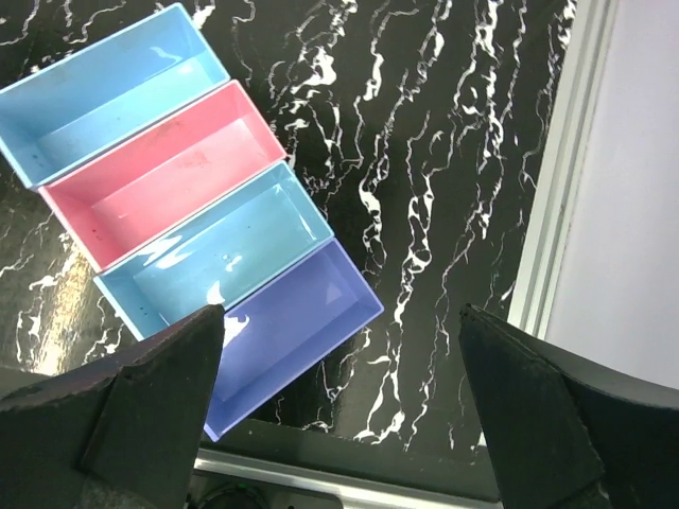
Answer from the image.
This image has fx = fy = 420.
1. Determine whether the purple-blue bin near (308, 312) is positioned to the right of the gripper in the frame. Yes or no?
No
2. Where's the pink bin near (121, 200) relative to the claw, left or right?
Easy: left.
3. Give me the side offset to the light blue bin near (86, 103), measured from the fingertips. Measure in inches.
I'd say 8.7 inches to the left.
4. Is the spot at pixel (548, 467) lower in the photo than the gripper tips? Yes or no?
Yes.
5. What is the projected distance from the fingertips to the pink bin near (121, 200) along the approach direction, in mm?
201 millimetres in the pointing direction.
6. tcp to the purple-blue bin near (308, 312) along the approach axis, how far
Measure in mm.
138 millimetres ahead.
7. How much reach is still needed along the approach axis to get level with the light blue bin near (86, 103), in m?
That'd be 0.254 metres.
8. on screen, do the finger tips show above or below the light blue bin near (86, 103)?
In the image, the finger tips are below the light blue bin near (86, 103).
